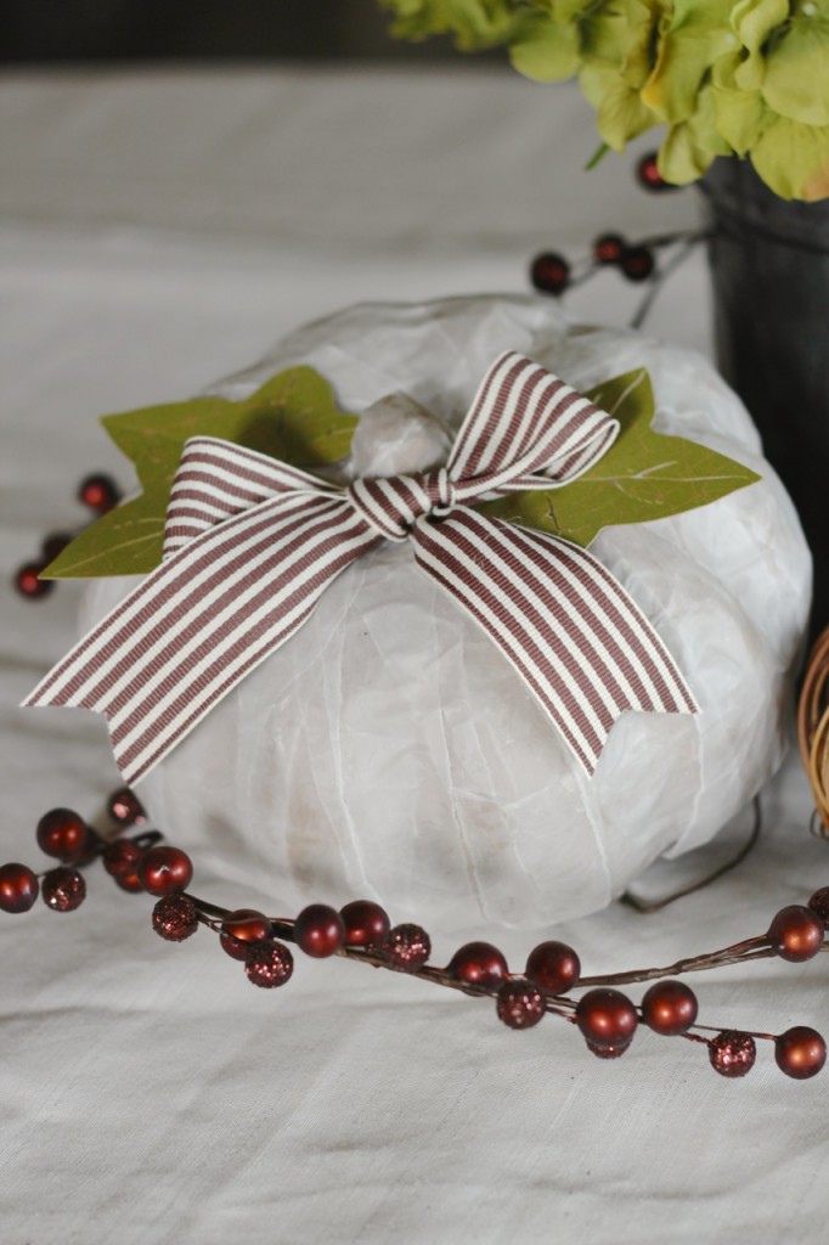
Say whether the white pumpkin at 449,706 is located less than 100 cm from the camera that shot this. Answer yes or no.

yes

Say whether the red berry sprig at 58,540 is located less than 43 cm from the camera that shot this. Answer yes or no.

no

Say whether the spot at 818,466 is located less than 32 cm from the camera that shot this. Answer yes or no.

no

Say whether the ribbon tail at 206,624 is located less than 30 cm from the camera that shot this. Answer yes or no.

no

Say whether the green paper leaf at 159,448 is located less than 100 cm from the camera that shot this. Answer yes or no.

yes

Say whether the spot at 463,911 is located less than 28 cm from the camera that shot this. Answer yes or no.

no

